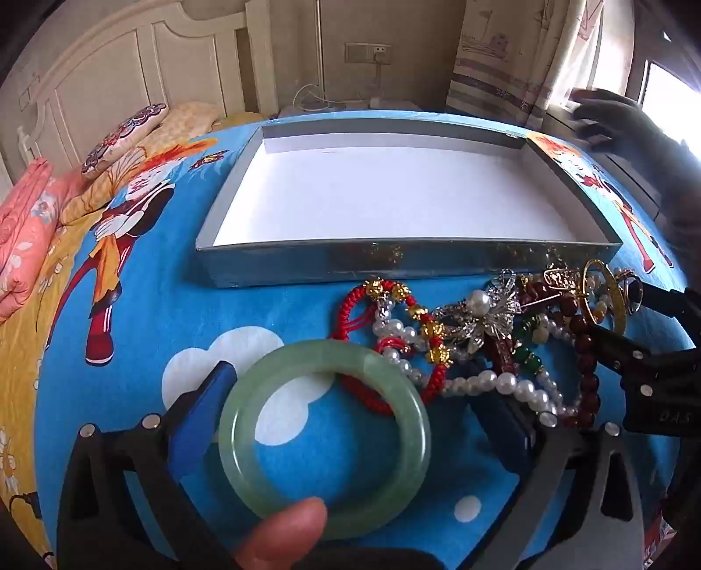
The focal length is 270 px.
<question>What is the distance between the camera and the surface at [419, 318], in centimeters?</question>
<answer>12.5</answer>
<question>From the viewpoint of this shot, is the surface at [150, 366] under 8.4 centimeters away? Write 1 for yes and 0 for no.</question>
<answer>0</answer>
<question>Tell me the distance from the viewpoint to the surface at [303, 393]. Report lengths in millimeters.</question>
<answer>109</answer>
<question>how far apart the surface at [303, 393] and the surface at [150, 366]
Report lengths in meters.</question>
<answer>0.088</answer>
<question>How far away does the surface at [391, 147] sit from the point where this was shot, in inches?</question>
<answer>9.3</answer>
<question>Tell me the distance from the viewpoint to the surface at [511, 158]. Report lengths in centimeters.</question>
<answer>24.1</answer>
